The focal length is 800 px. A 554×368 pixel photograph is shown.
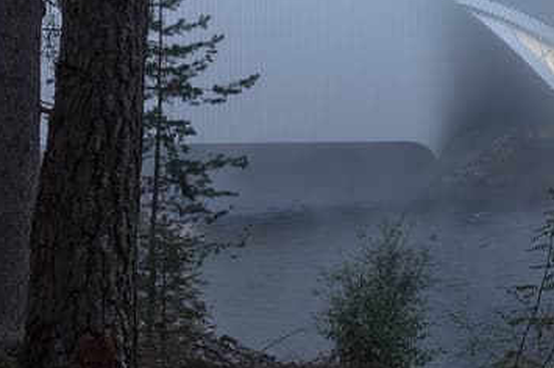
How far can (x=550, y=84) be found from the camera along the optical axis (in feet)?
135

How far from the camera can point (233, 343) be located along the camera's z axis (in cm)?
920

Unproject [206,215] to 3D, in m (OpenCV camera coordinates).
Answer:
(-0.69, 0.31, 8.34)

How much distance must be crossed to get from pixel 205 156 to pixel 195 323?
27.0 meters

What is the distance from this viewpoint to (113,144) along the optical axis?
2990 millimetres

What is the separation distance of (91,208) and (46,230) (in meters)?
0.19

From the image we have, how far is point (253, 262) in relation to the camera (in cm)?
1947

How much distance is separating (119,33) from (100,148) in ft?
1.40

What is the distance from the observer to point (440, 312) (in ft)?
42.6

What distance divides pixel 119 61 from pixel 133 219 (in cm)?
59

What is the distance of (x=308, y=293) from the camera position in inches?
592

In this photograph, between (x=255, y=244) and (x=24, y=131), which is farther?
(x=255, y=244)

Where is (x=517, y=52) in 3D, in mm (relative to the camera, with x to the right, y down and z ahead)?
(12530, -6856, 39989)

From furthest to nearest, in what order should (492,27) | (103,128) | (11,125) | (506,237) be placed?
(492,27), (506,237), (11,125), (103,128)

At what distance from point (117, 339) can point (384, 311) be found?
4886mm

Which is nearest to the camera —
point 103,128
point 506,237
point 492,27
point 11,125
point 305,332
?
point 103,128

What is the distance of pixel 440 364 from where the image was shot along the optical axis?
979 cm

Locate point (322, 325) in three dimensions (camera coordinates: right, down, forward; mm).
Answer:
(671, 2002, 11580)

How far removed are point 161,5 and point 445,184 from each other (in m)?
41.3

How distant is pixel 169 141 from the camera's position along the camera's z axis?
25.8 feet

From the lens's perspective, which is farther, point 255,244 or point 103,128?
point 255,244

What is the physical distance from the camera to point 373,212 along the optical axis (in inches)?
1333

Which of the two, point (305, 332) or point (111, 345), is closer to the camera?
point (111, 345)
